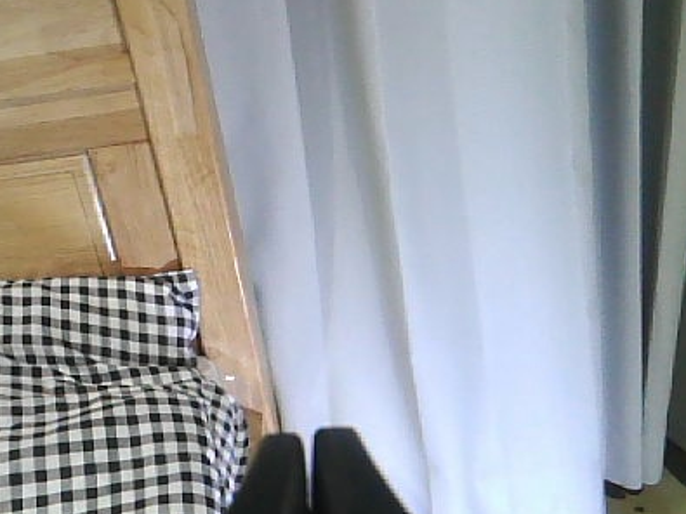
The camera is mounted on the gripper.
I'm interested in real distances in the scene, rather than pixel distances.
The point at <46, 289> and the point at <358, 224> sit about 13.9 inches from each other.
From where the picture was taken, the point at <46, 289> is about 35.3 inches away.
The camera is separated from the point at <605, 250> by 44.5 inches.
The 3D distance between the point at <299, 13> and the point at <627, 355> comes to 25.5 inches.
The estimated depth of the point at <219, 256> from the camera is 35.9 inches.
